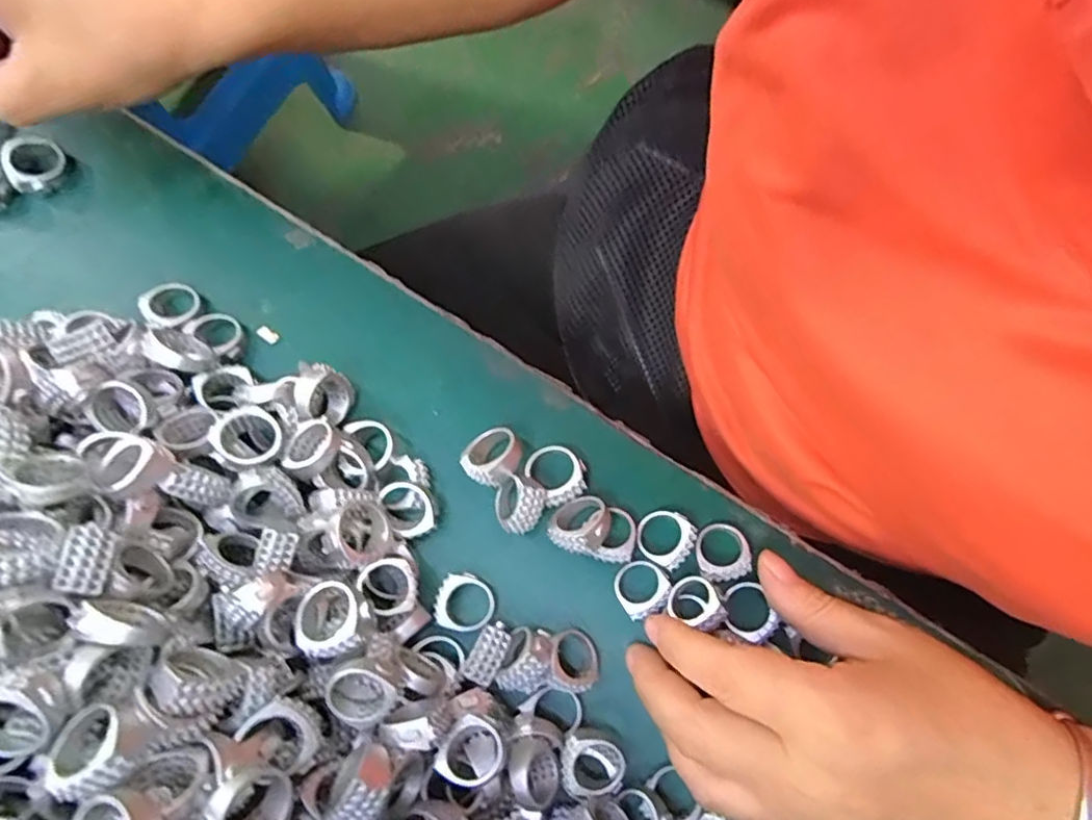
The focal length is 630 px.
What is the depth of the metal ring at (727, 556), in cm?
26.1
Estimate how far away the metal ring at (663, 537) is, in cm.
26.1
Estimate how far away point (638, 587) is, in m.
0.255
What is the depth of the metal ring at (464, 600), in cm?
25.8
